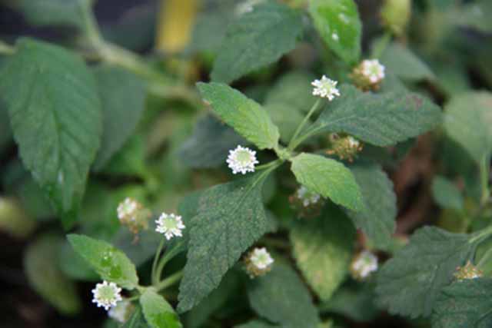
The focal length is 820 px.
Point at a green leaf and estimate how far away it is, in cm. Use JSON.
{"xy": [221, 236], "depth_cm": 25.4}
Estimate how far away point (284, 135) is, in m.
0.302
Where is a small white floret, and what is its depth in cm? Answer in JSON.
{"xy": [241, 160], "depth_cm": 25.9}
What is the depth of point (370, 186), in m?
0.287
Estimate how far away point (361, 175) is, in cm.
29.0
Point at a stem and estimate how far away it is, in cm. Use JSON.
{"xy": [302, 125], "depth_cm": 26.8}
